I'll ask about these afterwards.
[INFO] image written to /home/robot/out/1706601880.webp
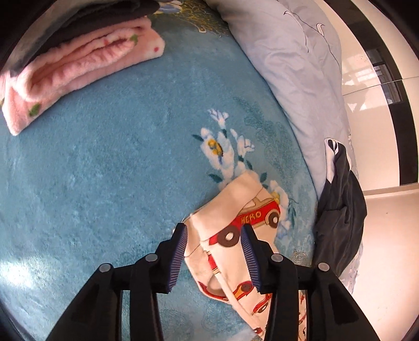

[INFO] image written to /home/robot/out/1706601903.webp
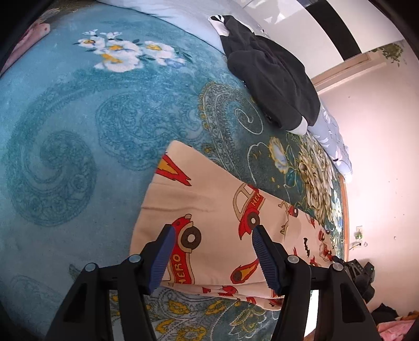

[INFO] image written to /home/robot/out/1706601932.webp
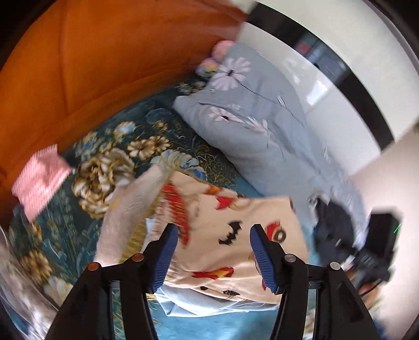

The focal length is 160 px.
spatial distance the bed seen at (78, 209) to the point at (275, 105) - 0.90 m
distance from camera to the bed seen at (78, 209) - 0.32 m
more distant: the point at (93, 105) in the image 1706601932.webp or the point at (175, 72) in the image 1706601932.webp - the point at (175, 72) in the image 1706601932.webp
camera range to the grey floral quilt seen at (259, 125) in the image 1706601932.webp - 0.73 m
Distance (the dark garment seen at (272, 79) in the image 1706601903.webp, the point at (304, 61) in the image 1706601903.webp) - 1.06 m
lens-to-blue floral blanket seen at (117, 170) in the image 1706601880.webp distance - 0.12 m
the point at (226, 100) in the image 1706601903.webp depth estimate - 0.24 m
